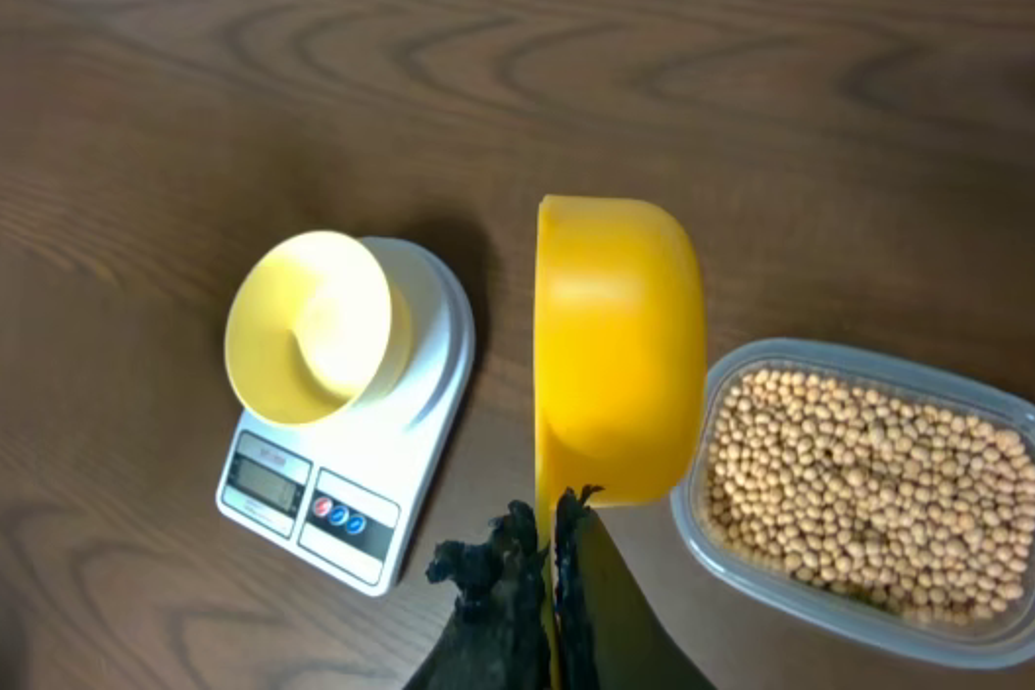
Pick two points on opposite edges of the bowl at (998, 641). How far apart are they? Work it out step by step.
Real size: about 12.2 cm
Opposite edges: (847, 636), (928, 368)
Size in the image = sqrt((928 - 847)^2 + (636 - 368)^2) = 280 px
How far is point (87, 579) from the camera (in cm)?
49.1
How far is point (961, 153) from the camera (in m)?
0.36
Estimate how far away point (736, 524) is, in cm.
31.0
